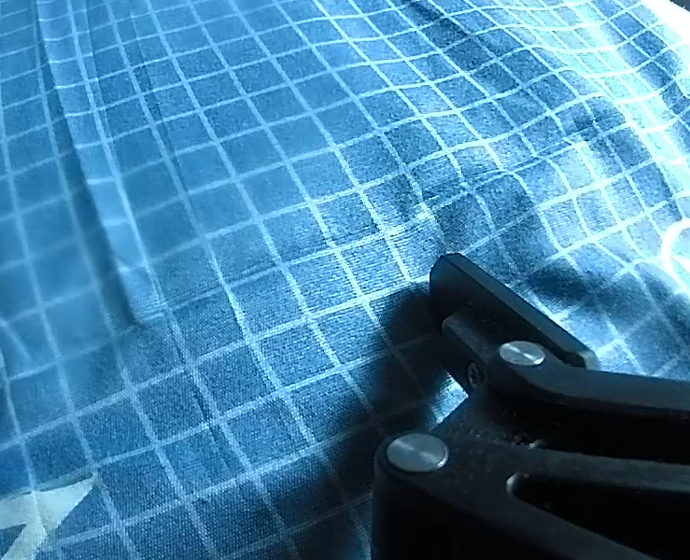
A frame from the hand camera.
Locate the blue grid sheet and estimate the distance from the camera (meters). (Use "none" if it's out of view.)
[238, 42], 0.175 meters
